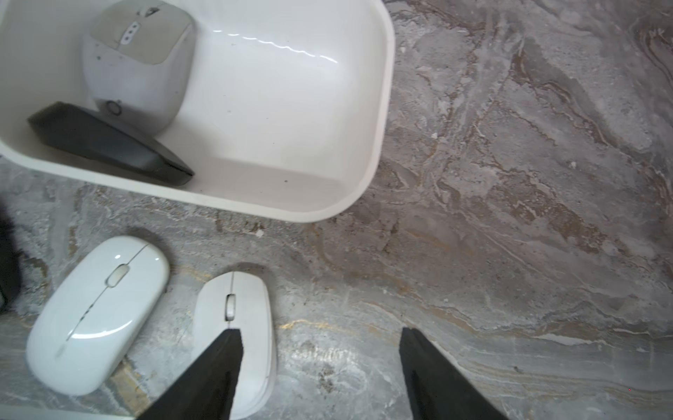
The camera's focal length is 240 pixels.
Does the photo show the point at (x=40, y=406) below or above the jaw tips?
In the photo, the point at (x=40, y=406) is below the jaw tips.
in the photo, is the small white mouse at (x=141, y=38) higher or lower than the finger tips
In the photo, the small white mouse at (x=141, y=38) appears higher than the finger tips.
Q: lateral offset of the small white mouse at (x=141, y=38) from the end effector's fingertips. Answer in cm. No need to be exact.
14 centimetres to the left to line up with the small white mouse at (x=141, y=38).
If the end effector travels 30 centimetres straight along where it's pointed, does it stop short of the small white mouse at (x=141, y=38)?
No
